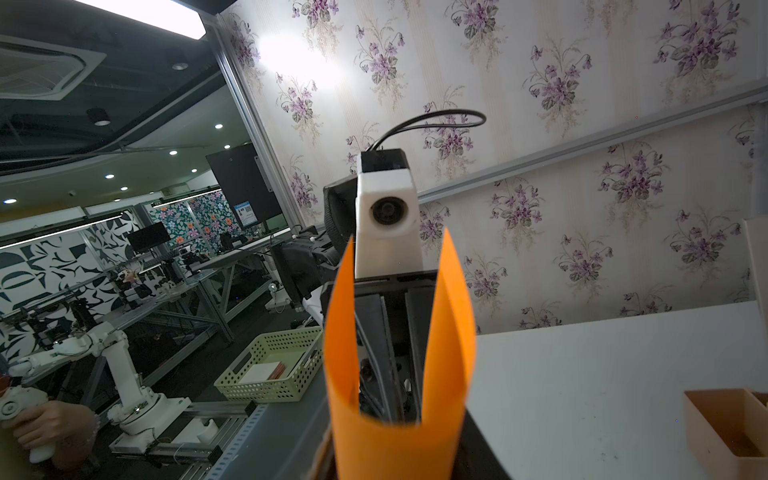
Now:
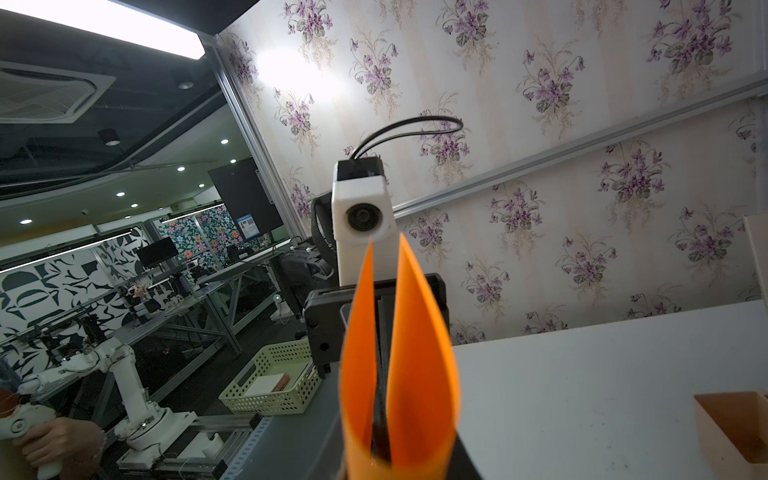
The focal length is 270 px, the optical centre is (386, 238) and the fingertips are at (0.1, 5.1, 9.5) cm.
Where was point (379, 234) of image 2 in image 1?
[403, 227]
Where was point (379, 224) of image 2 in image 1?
[404, 218]
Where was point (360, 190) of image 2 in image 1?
[387, 183]
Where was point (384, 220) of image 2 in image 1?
[409, 214]
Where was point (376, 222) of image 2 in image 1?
[401, 216]
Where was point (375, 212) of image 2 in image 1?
[400, 206]
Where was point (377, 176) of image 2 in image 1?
[403, 169]
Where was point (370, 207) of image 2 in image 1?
[396, 200]
